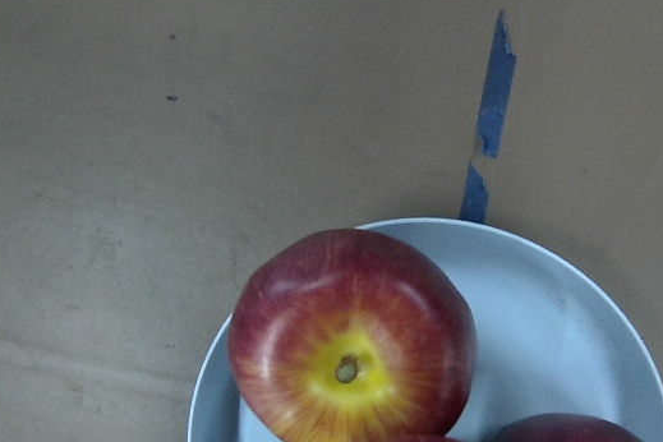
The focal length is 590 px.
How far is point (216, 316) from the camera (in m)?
0.247
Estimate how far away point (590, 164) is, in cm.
22.6
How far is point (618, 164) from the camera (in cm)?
22.5
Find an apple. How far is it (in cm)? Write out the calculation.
Position in the image: (351, 332)
Edges: (233, 370), (468, 311)
Apparent span = sqrt((468 - 233)**2 + (370 - 311)**2) = 242 px
Actual span ~ 7.3 cm
Distance from the camera = focal length * actual span / apparent span = 590 * 7.3 / 242 = 17.8 cm
